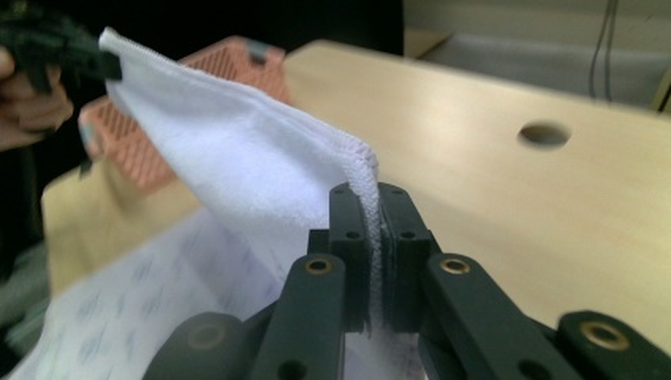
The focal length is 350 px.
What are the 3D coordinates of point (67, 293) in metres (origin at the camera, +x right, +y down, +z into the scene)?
(-0.291, 0.113, 0.371)

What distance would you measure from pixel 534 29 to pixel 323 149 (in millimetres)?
1540

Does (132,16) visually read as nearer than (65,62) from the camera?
No

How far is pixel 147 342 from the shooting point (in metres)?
0.302

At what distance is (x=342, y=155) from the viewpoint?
130mm

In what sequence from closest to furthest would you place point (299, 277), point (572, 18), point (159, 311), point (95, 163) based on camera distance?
point (299, 277)
point (159, 311)
point (95, 163)
point (572, 18)

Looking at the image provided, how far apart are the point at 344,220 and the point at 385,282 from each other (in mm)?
19

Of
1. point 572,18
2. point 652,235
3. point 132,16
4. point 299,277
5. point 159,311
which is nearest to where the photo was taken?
point 299,277

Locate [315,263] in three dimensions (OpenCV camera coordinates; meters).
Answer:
(-0.004, 0.016, 0.073)

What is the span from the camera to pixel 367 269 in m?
0.082

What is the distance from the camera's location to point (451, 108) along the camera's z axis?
464mm

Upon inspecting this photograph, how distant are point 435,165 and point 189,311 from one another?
294 millimetres

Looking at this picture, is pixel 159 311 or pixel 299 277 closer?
pixel 299 277

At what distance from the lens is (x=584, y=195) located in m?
0.311

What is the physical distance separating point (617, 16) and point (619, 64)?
17.1cm

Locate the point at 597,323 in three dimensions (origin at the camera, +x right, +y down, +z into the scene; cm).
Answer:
(4.5, 2.3, 5.8)

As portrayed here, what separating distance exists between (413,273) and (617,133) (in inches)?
15.75

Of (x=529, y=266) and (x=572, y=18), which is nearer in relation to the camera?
(x=529, y=266)

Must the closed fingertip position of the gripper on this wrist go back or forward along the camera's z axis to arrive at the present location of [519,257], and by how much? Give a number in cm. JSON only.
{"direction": "forward", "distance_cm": 17.1}

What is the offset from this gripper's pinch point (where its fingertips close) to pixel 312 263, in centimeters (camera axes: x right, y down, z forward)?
(-1.4, 0.9, -4.0)

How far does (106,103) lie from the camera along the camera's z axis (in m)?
0.580

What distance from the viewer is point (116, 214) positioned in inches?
18.44

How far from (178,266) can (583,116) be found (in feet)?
1.575

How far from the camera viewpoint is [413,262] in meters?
0.080

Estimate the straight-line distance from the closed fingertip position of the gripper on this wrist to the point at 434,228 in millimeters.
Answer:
231

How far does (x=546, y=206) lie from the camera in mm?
313

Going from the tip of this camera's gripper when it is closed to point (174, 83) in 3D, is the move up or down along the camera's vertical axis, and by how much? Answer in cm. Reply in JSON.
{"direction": "up", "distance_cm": 7.6}
